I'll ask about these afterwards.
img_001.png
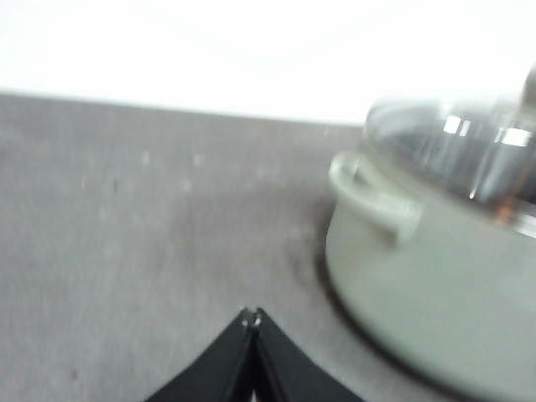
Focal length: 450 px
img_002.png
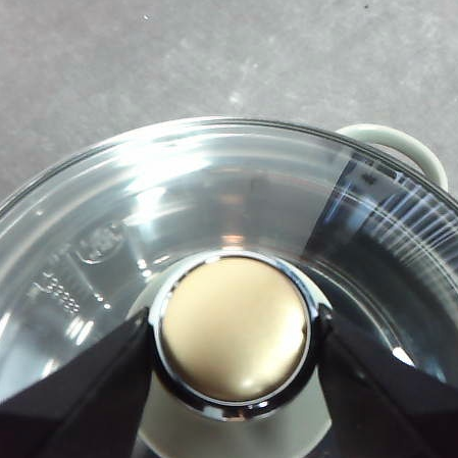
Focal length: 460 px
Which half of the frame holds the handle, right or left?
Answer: right
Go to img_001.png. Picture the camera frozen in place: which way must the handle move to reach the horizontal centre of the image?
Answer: left
